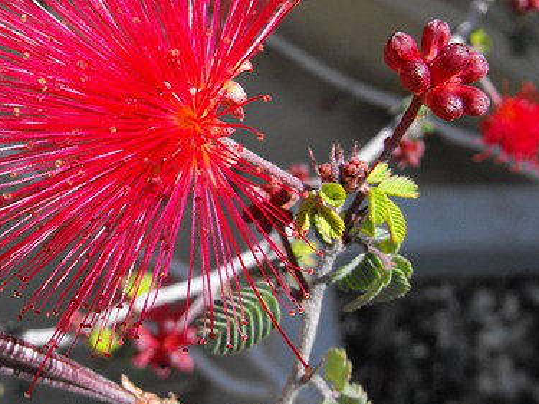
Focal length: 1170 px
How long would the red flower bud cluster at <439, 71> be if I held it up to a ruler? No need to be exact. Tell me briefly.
11 mm end to end.

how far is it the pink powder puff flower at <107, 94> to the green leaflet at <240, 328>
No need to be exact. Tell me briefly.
Estimated: 29 mm.

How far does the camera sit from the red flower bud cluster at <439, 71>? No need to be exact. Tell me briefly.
Depth: 108 mm.

